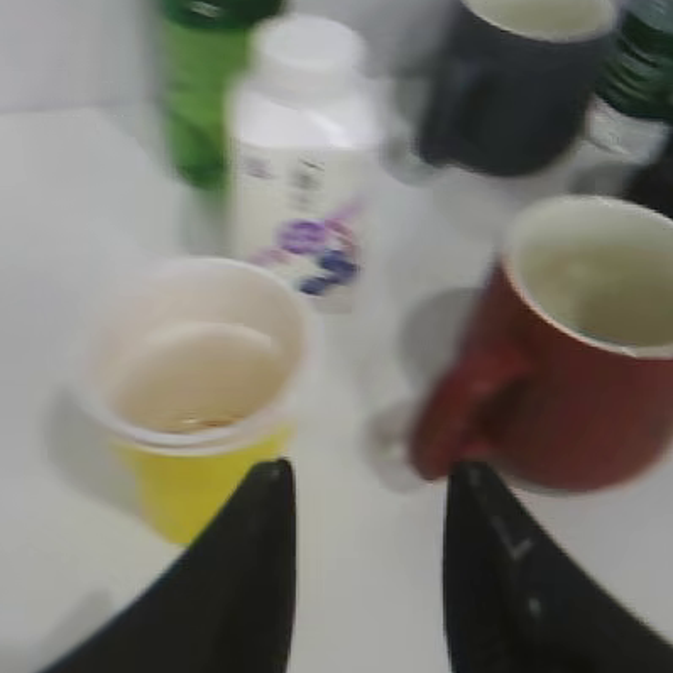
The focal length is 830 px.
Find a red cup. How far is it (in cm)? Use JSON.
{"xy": [592, 352], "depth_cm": 26.1}
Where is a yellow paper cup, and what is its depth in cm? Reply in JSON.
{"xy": [196, 393], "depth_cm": 28.5}
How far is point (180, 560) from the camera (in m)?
0.089
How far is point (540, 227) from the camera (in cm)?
30.7
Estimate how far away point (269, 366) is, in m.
0.275
